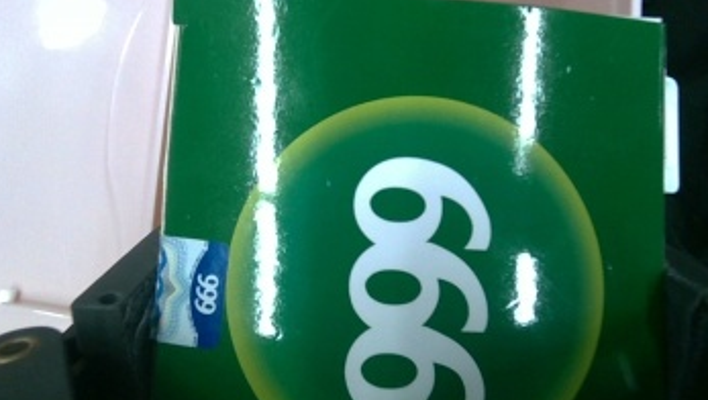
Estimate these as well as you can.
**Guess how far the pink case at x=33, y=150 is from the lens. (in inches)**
Around 10.4 inches

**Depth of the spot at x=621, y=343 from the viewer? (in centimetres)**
Around 7.1 centimetres

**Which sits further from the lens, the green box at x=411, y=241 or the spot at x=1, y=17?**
The spot at x=1, y=17

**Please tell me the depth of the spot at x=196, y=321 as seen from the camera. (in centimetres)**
Around 6.9 centimetres

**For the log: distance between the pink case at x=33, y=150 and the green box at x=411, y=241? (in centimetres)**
Around 28.3 centimetres

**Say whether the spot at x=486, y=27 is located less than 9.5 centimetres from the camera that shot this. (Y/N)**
Y

